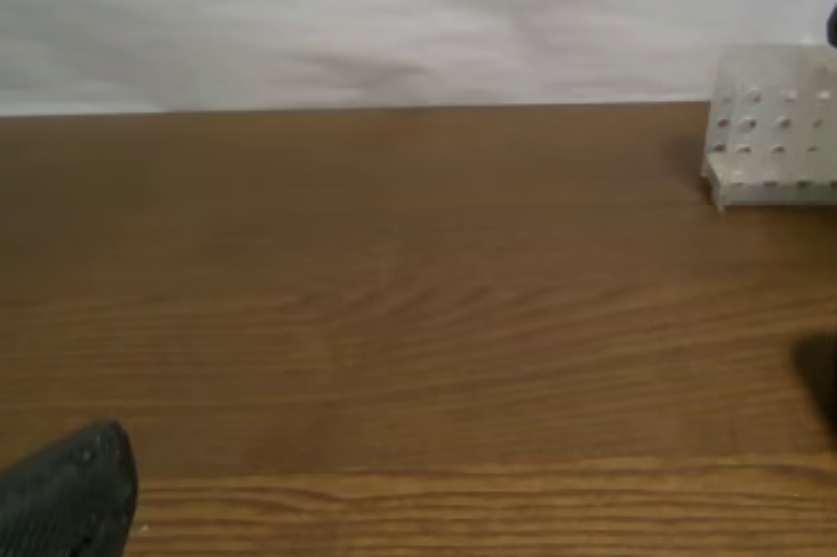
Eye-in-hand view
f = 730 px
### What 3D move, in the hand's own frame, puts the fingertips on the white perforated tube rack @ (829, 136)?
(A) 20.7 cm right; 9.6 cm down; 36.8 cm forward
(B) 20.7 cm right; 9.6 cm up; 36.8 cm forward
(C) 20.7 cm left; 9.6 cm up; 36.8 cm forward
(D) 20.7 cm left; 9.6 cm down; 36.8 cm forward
A

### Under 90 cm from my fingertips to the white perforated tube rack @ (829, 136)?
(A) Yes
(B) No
A

